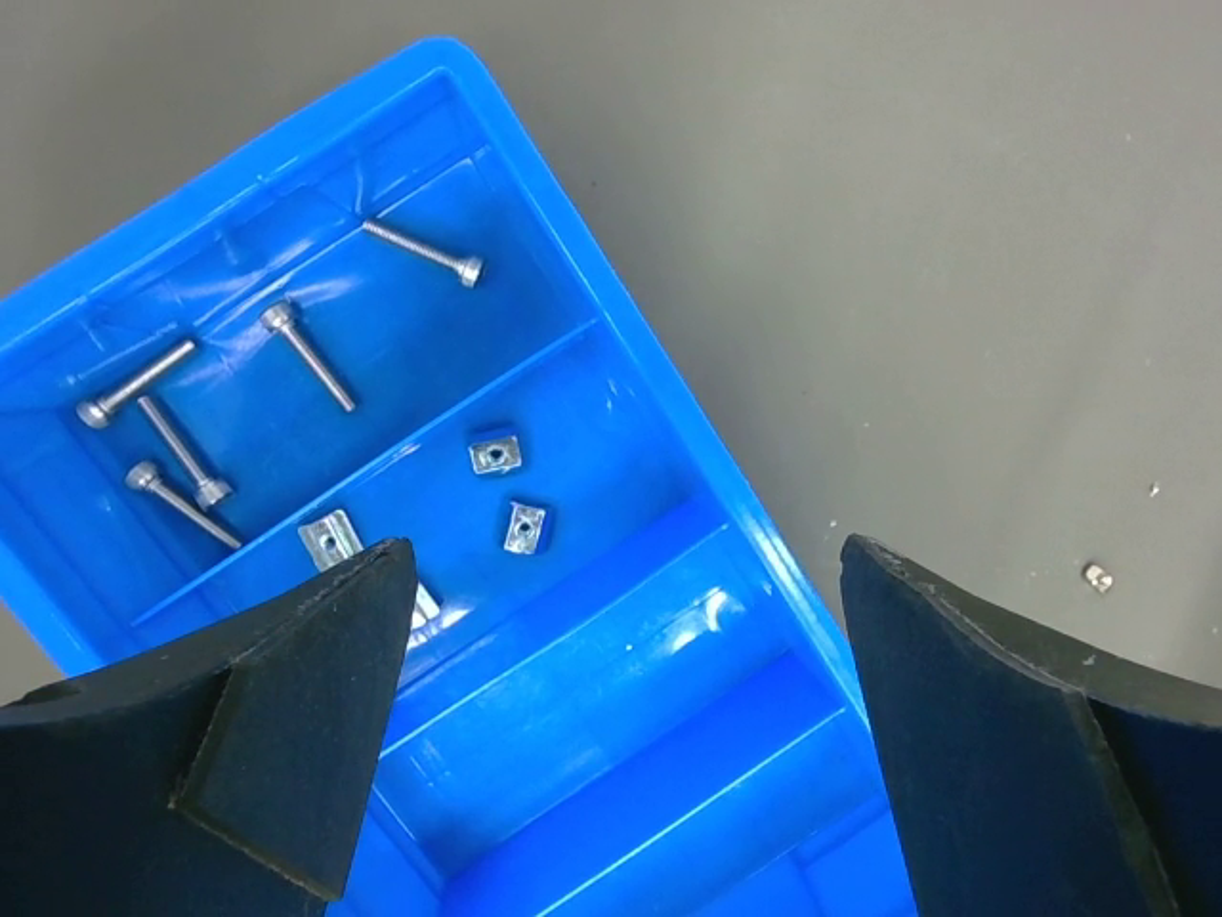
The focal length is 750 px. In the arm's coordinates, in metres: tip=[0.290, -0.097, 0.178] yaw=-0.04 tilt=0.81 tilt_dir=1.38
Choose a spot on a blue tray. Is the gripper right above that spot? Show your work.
Blue tray: at (631, 734)
Going straight down, the gripper lands at: (571, 479)
Error right in the image ≈ 0.024 m
Error up in the image ≈ -0.110 m
Image right, in the arm's axes = (cos(yaw), sin(yaw)) = (cos(-0.04), sin(-0.04)) = (0.999, -0.040)
Image up, in the arm's axes = (-sin(yaw), cos(yaw)) = (0.040, 0.999)
Move = error right · image right + error up · image up = 0.024 · (0.999, -0.040) + (-0.110) · (0.040, 0.999) = (0.020, -0.111) m
New position = tip + move = (0.290, -0.097) + (0.020, -0.111) = (0.310, -0.208) m
Length of the move = √(0.020² + (-0.111)²) = 0.113 m
Lined up (within 0.02 m)? 0.113 ≥ 0.02, so no
